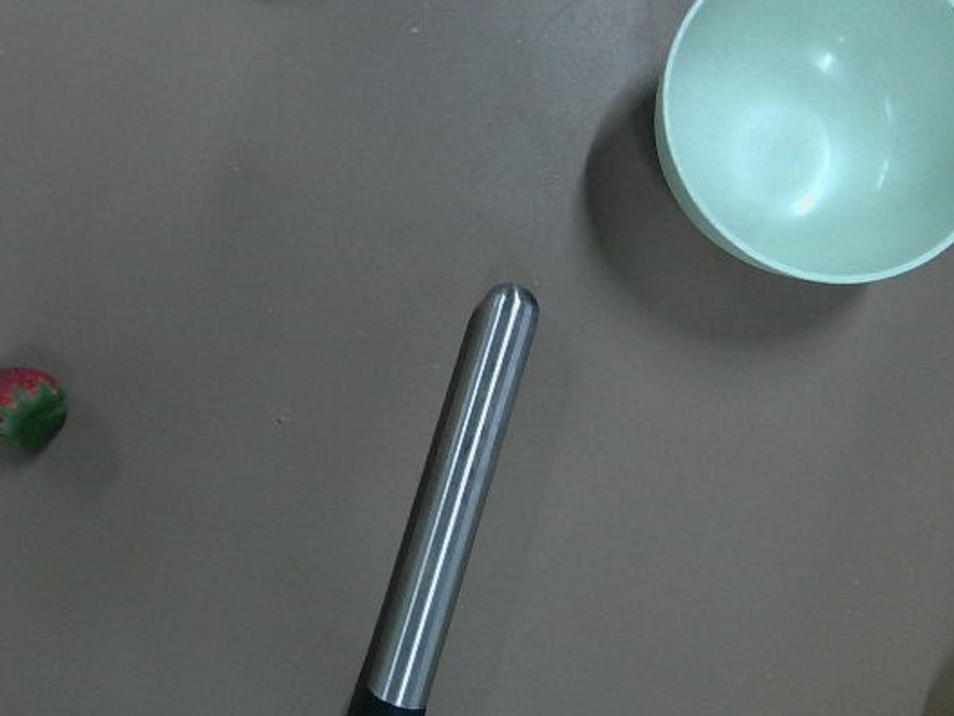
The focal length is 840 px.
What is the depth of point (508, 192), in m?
0.366
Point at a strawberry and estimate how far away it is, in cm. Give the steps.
Location: (24, 400)
Edges: (7, 438), (41, 370)
Apparent span = √((41 − 7)² + (438 − 370)²) = 76 px
Real span ≈ 2.9 cm
Distance from the camera = focal length × real span ÷ apparent span = 840 × 2.9 ÷ 76 = 32.1 cm
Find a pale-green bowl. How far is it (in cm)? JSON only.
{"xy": [819, 98], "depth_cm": 36.1}
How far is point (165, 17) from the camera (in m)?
0.368
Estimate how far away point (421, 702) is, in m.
0.325
